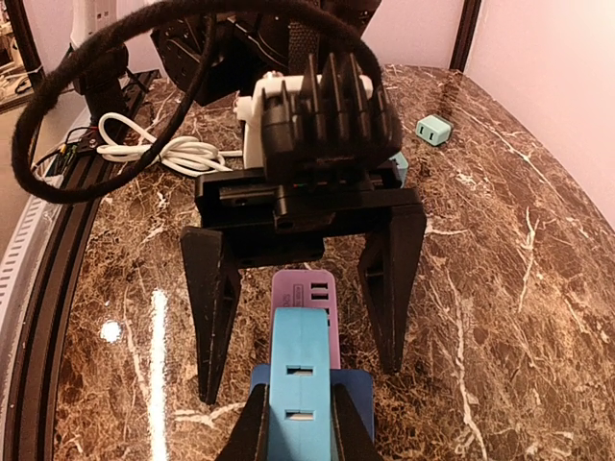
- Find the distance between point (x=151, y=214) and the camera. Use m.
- 0.34 metres or so.
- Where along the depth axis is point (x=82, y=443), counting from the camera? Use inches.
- 7 inches or so.
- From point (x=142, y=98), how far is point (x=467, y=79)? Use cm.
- It comes to 69 centimetres.
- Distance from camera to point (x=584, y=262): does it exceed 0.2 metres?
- Yes.
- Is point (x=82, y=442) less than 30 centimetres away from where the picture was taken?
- Yes.
